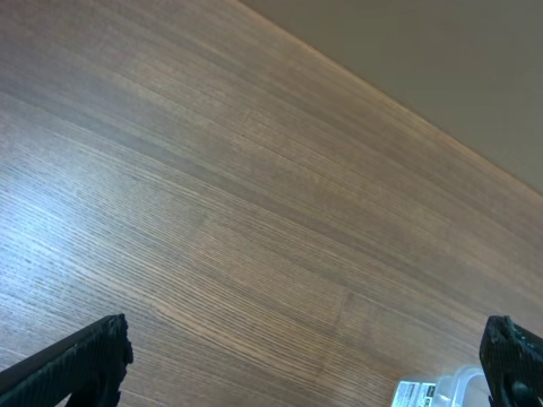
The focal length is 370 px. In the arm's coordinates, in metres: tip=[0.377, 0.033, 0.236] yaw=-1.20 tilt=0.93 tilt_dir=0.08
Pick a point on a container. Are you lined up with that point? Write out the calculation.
Container: pixel (458, 390)
Going straight down, the gripper lands at: (198, 355)
Error right in the image ≈ 0.184 m
Error up in the image ≈ -0.023 m
Image right, in the arm's axes = (cos(yaw), sin(yaw)) = (cos(-1.20), sin(-1.20)) = (0.362, -0.932)
Image up, in the arm's axes = (-sin(yaw), cos(yaw)) = (0.932, 0.362)
Move = error right * image right + error up * image up = 0.184 * (0.362, -0.932) + (-0.023) * (0.932, 0.362) = (0.045, -0.180) m
Goal = tip + move = (0.377, 0.033) + (0.045, -0.180) = (0.422, -0.147) m
Distance to move = sqrt(0.045^2 + (-0.180)^2) = 0.186 m
Lined up (within 0.02 m)? 0.186 >= 0.02, so no
